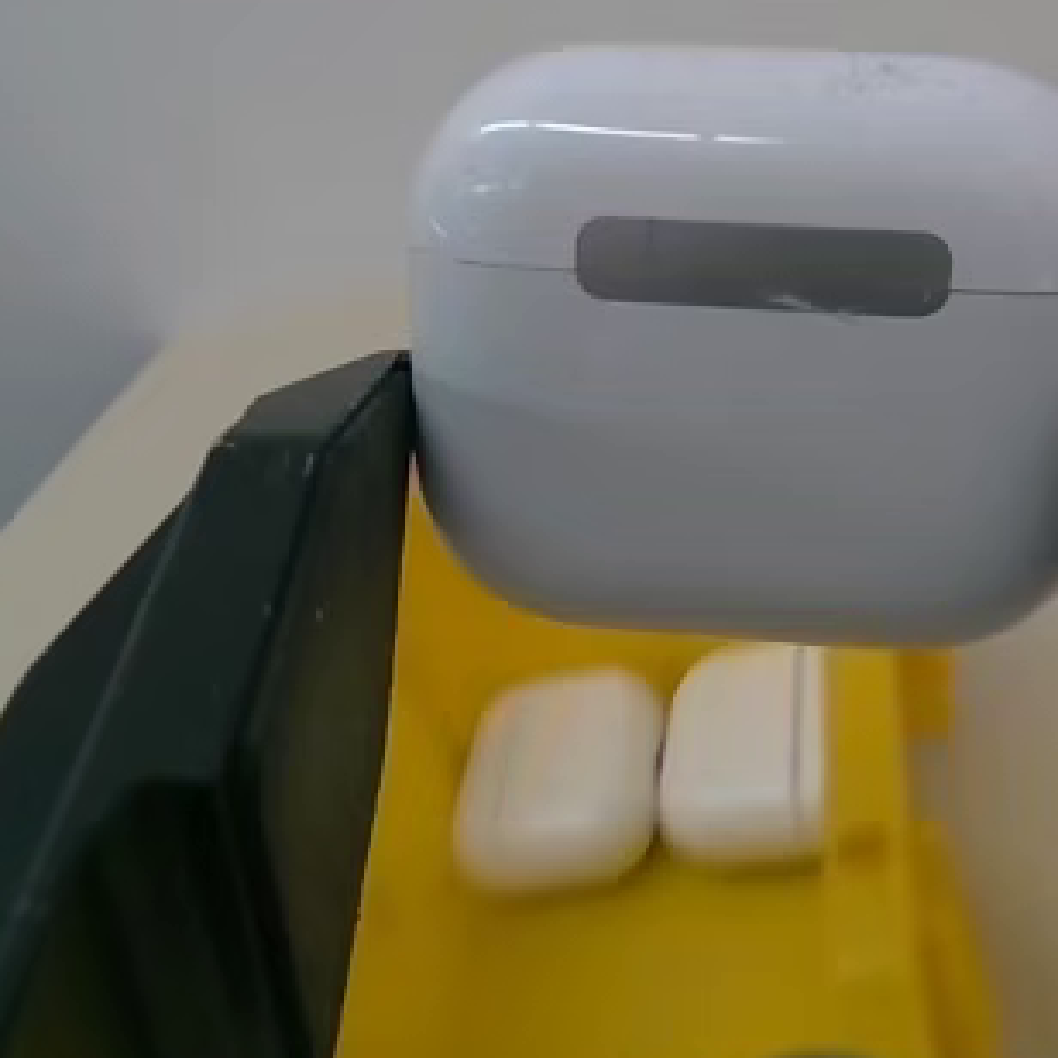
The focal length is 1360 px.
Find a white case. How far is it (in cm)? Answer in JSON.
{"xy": [767, 317], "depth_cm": 8.8}
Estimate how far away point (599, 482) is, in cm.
9.3
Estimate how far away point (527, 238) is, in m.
0.089
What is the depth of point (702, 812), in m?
0.250
